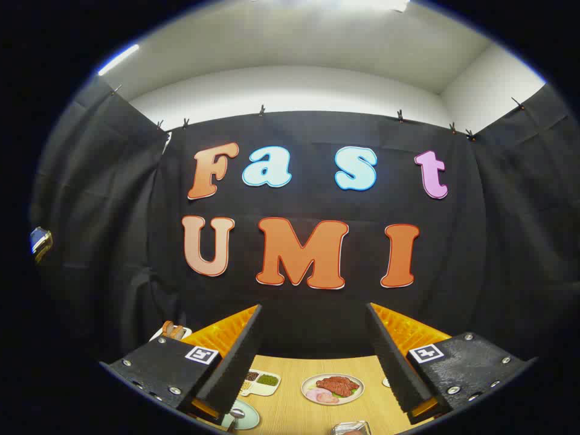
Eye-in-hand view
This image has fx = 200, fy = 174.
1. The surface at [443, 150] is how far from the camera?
Its depth is about 28 in.
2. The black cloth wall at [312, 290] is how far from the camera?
Its depth is about 28 in.
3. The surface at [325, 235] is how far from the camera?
Its depth is about 29 in.
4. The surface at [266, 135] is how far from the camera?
Its depth is about 34 in.
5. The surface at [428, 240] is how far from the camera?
Its depth is about 26 in.
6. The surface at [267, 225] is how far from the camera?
Its depth is about 30 in.
